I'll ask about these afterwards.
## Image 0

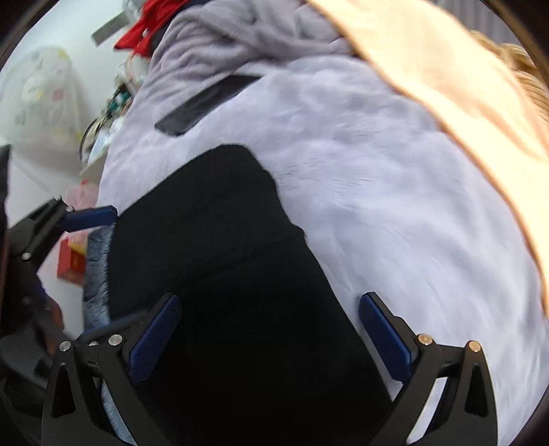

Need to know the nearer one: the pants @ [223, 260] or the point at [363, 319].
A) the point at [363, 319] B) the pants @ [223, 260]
A

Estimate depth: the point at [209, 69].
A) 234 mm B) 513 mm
A

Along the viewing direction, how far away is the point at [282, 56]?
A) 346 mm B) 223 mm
B

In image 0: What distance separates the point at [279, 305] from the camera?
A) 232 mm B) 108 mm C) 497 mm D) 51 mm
B

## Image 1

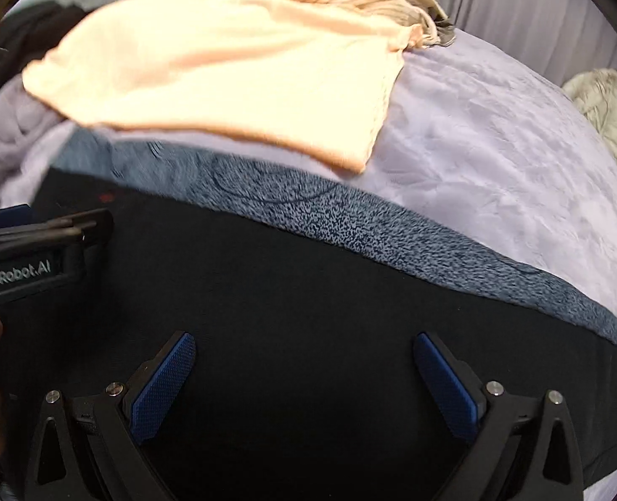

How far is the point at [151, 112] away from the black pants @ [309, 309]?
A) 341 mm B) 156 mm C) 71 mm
B

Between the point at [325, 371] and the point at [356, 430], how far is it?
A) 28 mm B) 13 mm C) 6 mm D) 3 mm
A

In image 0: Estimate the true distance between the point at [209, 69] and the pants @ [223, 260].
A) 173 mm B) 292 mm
B

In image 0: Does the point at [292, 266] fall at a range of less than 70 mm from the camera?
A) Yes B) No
B

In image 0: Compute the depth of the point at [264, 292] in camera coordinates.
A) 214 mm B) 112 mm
B

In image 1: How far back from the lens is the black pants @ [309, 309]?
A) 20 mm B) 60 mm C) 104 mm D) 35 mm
C

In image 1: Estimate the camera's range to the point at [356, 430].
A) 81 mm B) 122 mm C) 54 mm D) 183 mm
A

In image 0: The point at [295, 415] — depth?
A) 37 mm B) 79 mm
B

